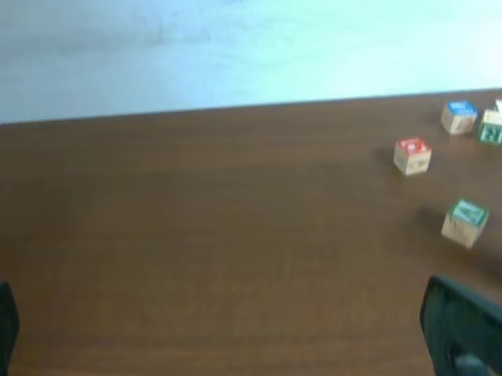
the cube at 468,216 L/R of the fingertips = right
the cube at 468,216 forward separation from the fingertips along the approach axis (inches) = 10.4
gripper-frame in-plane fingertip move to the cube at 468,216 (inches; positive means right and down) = [9.5, 6.3]
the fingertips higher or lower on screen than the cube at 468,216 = lower
